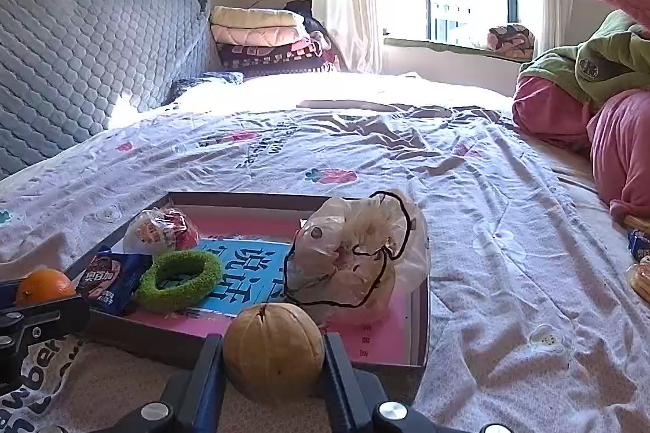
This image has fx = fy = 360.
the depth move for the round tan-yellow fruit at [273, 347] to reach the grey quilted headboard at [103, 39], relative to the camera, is farther
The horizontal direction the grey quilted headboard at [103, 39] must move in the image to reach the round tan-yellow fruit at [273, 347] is right.
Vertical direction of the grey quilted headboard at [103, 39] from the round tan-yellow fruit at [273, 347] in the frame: up
